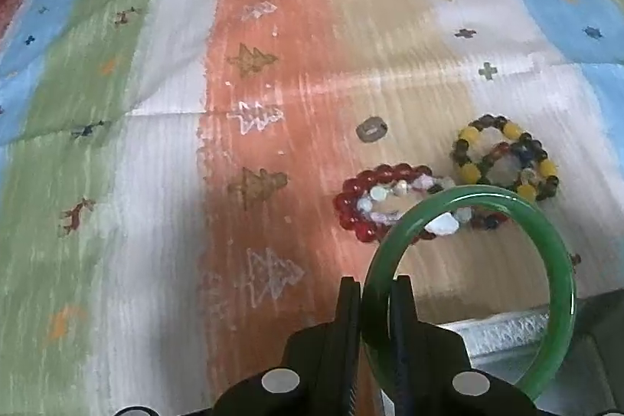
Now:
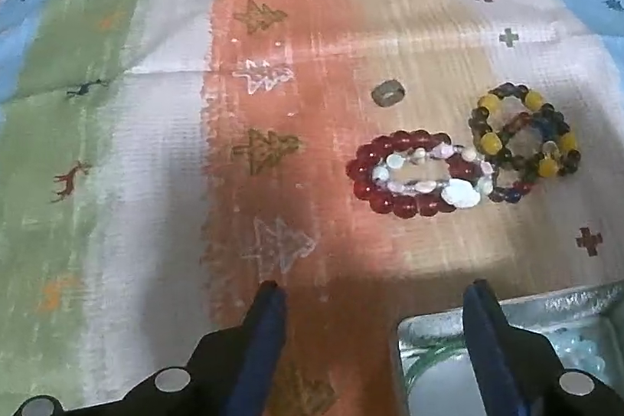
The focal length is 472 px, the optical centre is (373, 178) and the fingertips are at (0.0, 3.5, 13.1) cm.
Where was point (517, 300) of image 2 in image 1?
[490, 320]
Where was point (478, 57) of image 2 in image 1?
[458, 92]
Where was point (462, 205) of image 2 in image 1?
[442, 233]
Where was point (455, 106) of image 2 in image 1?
[437, 140]
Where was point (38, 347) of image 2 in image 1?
[46, 371]
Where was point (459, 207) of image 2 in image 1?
[439, 235]
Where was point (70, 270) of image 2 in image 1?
[76, 300]
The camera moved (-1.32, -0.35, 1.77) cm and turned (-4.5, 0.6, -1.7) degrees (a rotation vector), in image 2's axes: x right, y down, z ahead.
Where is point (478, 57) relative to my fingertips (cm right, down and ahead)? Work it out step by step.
Match in image 1: (458, 92)
Lens distortion: too large to triangulate
Depth ≈ 34.0 cm
Right of the camera ≈ 7.9 cm
Down from the camera ≈ -9.0 cm
Offset = (right, down, depth) - fingertips = (7.9, -9.0, 34.0) - (0.0, 3.5, 13.1) = (7.9, -12.5, 20.9) cm
Between the fingers? no
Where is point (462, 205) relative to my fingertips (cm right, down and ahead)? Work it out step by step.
Match in image 1: (442, 233)
Lens distortion: small
Corrected for the turn = (442, 233) rotated by (4.5, -0.6, 1.7) degrees = (435, 198)
Parallax in x = 435 - 462 = -27 px
Pixels from centre = 435 - 373 = 62 px
Depth = (focal length * move right - pixels from centre * move ahead) / parallax = (472 * (-1.32) - 62 * 1.77) / (-27) = (-623.04 - 109.74) / (-27) = -732.78 / (-27) = 27.1 cm
Right of the camera = (x - centre x) * depth / focal length = (462 - 373) * 27.1 / 472 = 5.1 cm
Down from the camera = (y - centre y) * depth / focal length = (205 - 178) * 27.1 / 472 = 1.6 cm
Offset = (right, down, depth) - fingertips = (5.1, 1.6, 27.1) - (0.0, 3.5, 13.1) = (5.1, -1.9, 14.0) cm
Between the fingers? no
